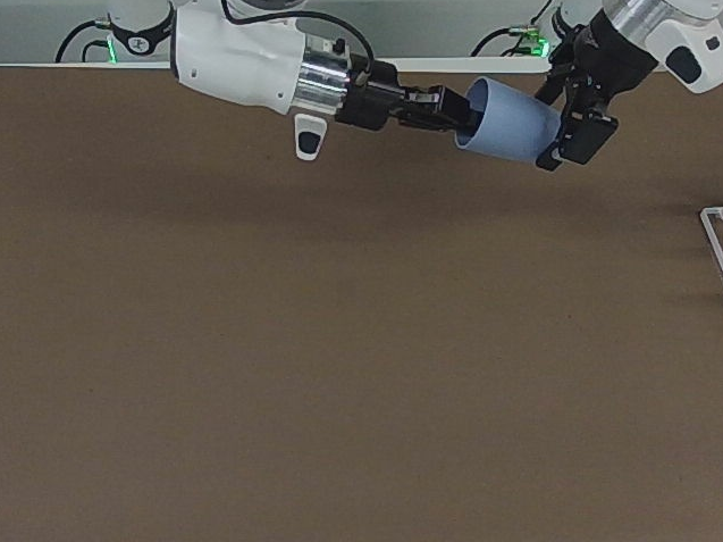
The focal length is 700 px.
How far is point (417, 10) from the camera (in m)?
1.925
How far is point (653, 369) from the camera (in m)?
0.921
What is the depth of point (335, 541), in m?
0.795
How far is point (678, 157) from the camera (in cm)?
113.6
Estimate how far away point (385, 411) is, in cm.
89.0
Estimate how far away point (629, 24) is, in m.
0.605
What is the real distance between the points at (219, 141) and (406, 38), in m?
1.014
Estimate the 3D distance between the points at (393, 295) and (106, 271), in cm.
41.2
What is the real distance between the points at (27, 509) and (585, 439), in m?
0.674
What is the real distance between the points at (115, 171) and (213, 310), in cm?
30.5
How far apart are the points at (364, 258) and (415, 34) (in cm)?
113.8
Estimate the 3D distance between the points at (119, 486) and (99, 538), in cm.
5.7
